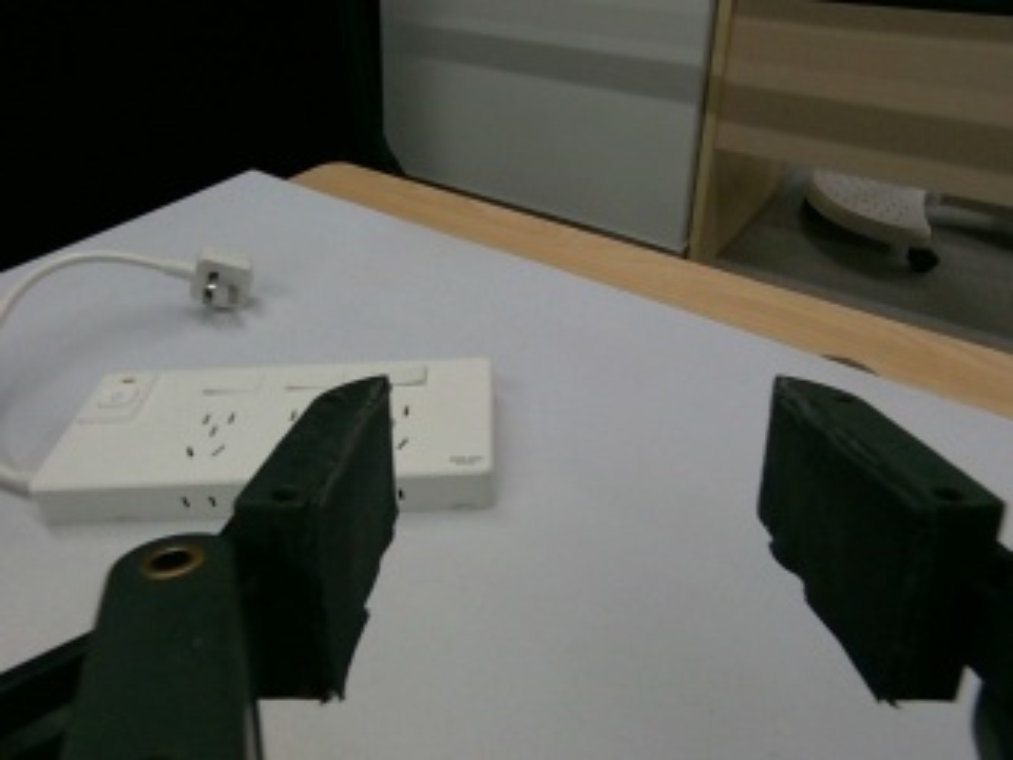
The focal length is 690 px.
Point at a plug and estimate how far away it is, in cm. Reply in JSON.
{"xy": [223, 273], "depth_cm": 44.8}
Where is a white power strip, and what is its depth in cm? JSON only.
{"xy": [172, 435], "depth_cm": 33.5}
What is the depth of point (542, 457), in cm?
34.9
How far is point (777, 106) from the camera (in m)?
1.342
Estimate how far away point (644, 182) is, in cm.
156.5
